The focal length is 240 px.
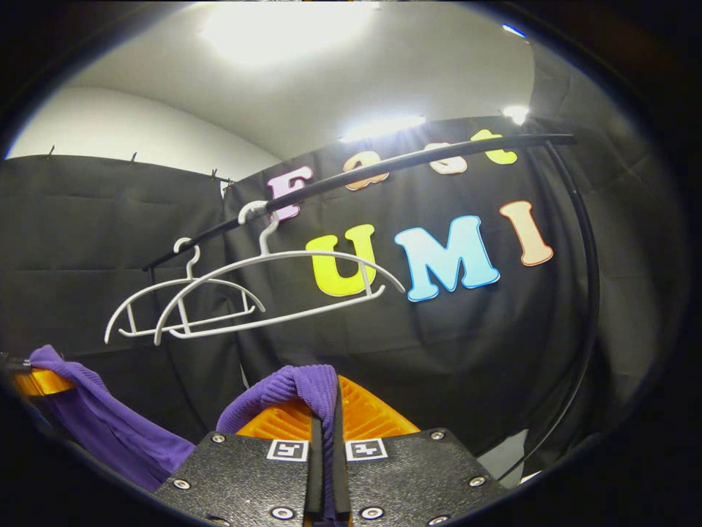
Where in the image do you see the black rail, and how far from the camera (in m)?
(413, 158), 0.239 m

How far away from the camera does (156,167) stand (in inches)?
33.10

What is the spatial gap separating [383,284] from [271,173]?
3.101 feet

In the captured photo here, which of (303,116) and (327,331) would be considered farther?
(303,116)

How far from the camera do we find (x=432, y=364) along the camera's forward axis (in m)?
0.730

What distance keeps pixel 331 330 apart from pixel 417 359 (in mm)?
352

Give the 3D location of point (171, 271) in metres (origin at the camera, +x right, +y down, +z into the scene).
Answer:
(-0.794, 0.034, 0.815)

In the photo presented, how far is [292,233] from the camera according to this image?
1.089 m

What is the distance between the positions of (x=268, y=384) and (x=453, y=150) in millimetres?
298

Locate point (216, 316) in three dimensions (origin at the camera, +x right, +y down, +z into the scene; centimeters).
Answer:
(-62.3, 28.1, 93.0)

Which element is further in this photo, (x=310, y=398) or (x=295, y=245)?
(x=295, y=245)

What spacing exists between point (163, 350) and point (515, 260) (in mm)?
1449

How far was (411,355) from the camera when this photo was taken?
2.496 feet

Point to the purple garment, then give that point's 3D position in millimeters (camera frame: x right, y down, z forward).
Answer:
(297, 388), at (-25, 69, 97)

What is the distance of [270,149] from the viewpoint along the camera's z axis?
264.3 cm

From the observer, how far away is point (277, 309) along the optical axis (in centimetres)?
98.9

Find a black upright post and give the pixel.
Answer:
(593,293)

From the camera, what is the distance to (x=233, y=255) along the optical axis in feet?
3.621

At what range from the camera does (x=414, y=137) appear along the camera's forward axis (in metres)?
1.009

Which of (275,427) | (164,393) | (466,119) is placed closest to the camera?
(275,427)
